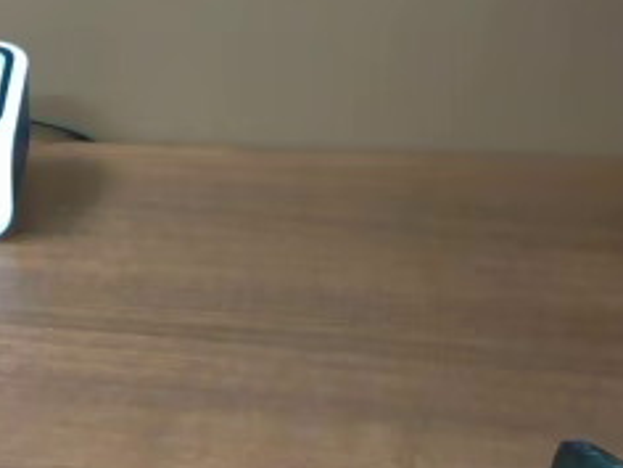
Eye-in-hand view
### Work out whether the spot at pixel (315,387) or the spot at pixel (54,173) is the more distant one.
The spot at pixel (54,173)

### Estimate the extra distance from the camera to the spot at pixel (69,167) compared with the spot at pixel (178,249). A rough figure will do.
8 cm

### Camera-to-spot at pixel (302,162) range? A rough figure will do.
62 cm

